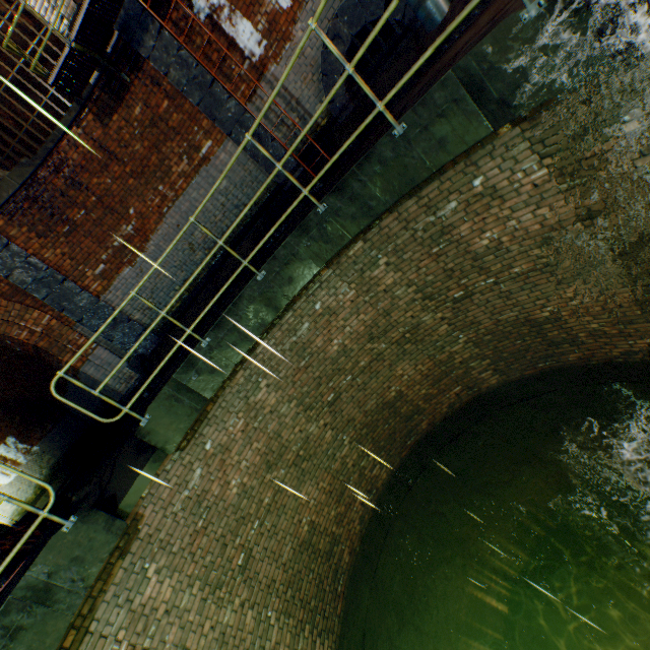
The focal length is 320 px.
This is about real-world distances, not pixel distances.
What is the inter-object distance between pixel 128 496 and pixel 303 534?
3.20 metres

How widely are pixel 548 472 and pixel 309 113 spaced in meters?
10.0

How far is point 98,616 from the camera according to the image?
13.1 feet

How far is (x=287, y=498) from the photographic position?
6164 mm

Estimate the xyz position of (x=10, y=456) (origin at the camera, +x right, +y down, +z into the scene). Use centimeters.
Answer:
(-1628, 681, 1683)

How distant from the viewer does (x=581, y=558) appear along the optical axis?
8.38 m

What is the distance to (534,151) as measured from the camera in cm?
339

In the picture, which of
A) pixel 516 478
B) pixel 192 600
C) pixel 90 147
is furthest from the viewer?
pixel 516 478

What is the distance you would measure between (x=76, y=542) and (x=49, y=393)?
1337 centimetres

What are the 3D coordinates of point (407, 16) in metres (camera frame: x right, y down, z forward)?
(1.35, -5.01, 5.29)

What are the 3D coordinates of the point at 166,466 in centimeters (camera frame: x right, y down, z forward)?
(-254, 226, 518)

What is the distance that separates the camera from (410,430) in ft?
23.4

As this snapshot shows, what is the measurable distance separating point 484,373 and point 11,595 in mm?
7380

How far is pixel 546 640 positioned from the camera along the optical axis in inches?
314

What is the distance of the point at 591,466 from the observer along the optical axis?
756cm

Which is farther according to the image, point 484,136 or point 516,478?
point 516,478

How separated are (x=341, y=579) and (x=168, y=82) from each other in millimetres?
10686

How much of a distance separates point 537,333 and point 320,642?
6447mm

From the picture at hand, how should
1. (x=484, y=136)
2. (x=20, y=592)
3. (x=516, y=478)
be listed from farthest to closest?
(x=516, y=478) → (x=20, y=592) → (x=484, y=136)

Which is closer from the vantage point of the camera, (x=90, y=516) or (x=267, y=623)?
(x=90, y=516)

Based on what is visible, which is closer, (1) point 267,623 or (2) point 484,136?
(2) point 484,136

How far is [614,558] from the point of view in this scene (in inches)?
316

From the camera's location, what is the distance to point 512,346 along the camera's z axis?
19.1ft
